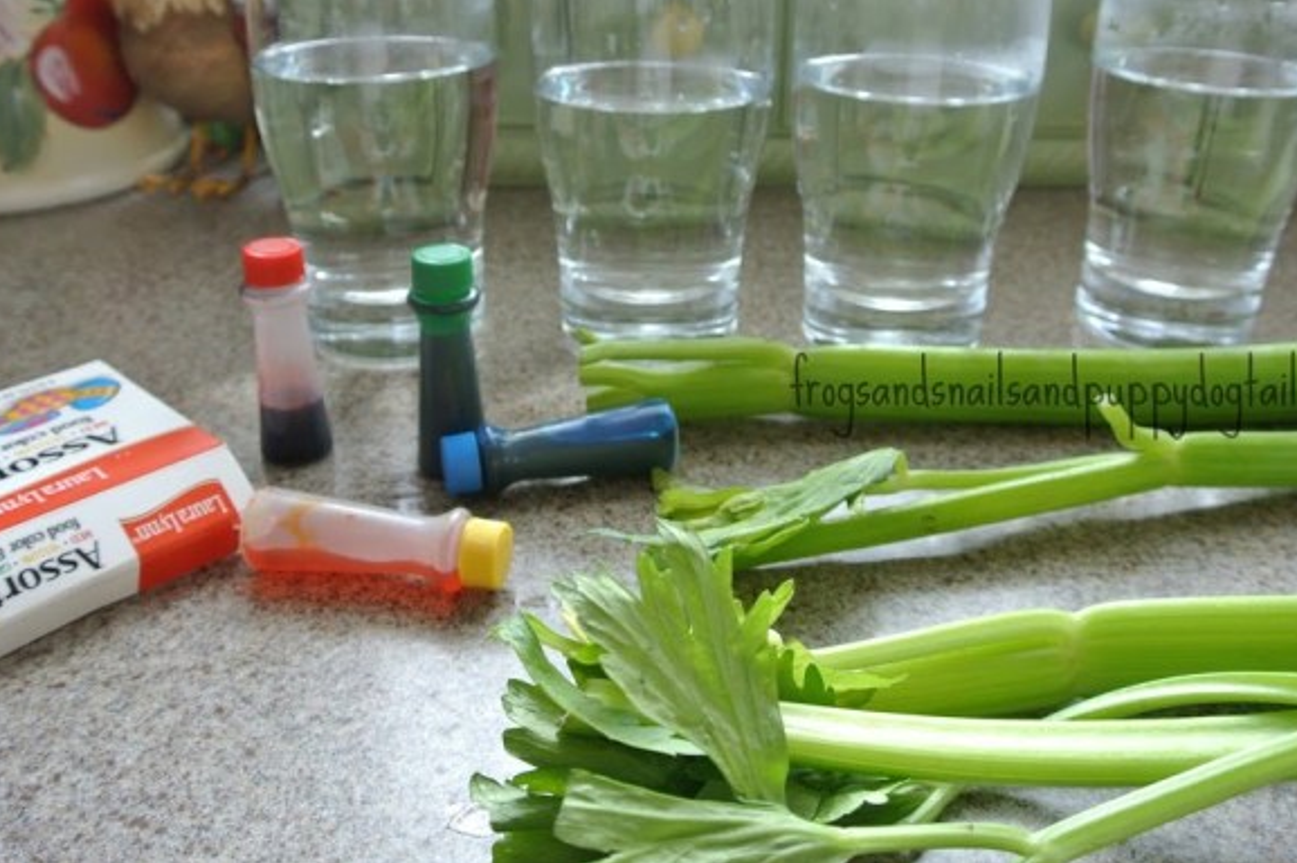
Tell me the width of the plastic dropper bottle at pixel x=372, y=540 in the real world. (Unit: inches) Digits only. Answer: 0.6
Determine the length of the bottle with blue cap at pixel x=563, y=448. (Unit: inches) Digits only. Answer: 2.4
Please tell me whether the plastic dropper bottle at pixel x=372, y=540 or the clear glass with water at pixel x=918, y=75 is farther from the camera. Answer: clear glass with water
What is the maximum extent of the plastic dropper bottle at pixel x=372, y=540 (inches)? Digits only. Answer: 2.5
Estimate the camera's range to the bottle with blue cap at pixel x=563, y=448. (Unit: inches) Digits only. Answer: 17.4
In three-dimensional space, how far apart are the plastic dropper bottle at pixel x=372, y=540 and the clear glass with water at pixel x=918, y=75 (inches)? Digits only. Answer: 8.1
